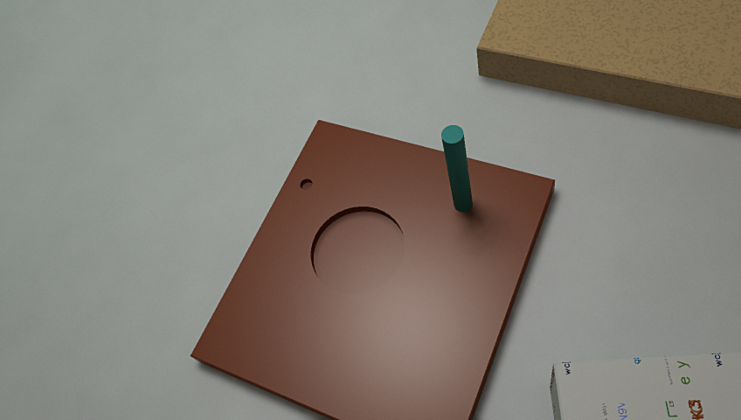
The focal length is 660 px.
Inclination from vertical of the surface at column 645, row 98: 0 deg
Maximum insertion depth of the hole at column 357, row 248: 0.2 in
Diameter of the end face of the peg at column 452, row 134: 0.4 in
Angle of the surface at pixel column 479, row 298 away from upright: 90 deg
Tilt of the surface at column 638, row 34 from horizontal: 0 deg
